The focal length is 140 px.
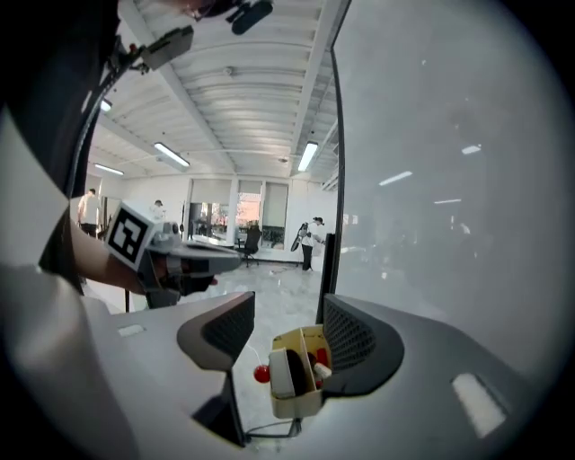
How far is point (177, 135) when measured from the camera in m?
1.832

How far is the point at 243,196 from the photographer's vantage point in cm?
358.0

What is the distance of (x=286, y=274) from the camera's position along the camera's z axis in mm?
2890

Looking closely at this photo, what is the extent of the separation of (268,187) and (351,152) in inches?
143.87

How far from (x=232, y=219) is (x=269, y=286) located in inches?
83.99

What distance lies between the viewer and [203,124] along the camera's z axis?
1.657m

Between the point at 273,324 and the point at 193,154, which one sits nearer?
the point at 273,324

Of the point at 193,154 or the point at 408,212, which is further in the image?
the point at 193,154

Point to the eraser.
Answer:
(280, 373)

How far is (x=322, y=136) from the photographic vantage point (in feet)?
6.459

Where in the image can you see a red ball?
[261, 375]

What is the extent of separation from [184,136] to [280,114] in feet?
6.203

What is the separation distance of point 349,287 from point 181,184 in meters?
4.705

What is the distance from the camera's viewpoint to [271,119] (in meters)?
1.726

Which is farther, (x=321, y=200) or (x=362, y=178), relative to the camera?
(x=321, y=200)

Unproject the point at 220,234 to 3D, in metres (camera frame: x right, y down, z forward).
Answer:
(-1.922, 0.199, 3.579)

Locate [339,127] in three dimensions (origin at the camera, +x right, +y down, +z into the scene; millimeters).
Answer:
(104, -210, 234)

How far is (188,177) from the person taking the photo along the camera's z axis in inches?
130.18

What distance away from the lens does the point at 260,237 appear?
355.6 centimetres
